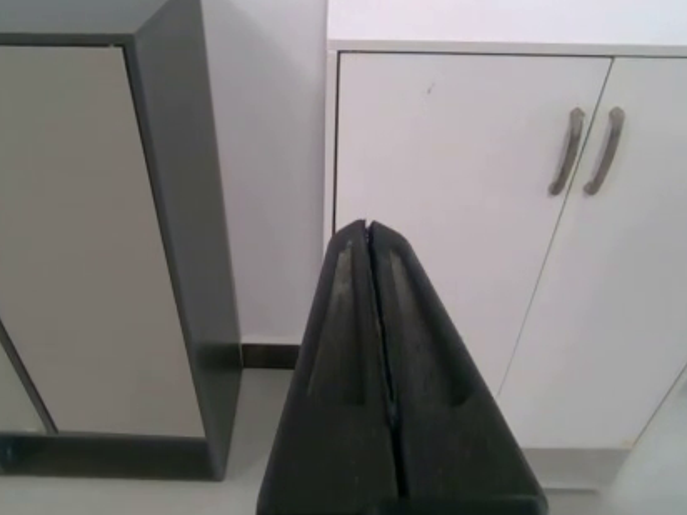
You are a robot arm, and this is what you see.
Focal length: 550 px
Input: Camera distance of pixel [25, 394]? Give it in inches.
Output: 31.3
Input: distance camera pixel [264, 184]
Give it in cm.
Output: 88.2
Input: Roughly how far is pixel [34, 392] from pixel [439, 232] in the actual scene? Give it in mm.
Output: 631
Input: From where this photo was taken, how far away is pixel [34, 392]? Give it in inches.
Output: 31.3
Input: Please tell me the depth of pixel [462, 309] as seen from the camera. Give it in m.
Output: 0.686
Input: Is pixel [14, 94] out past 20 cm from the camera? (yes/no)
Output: yes
